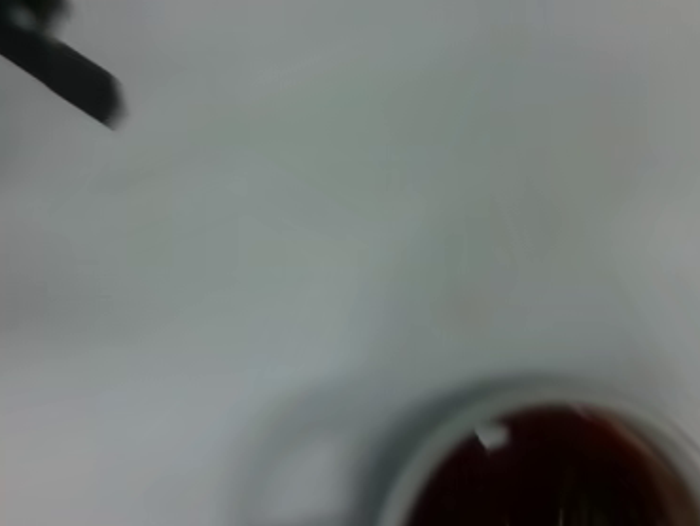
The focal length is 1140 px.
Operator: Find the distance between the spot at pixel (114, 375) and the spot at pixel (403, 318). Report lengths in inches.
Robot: 3.4 inches.
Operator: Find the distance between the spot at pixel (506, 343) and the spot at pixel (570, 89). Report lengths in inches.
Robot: 3.2 inches.
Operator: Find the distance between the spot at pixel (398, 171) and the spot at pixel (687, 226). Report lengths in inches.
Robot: 3.5 inches.
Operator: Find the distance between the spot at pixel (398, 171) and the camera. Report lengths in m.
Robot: 0.345 metres.
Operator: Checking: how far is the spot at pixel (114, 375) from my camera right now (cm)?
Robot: 33.3 centimetres.
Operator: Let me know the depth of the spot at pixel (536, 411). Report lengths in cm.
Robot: 30.7 centimetres.
